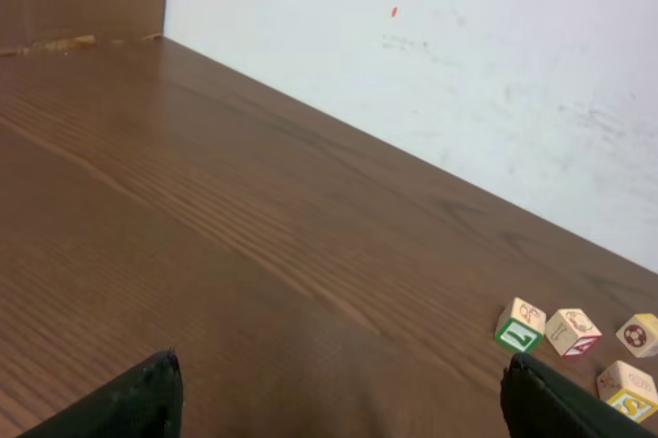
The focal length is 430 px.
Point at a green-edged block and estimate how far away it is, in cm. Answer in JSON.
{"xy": [517, 336], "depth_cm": 35.7}
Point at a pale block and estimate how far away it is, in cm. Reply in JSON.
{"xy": [573, 334], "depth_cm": 36.4}
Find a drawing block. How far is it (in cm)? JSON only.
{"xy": [625, 383], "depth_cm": 32.8}
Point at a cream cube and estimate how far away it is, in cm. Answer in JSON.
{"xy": [644, 334], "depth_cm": 40.4}
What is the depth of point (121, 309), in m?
0.28
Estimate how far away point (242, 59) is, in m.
0.66
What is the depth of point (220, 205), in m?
0.40
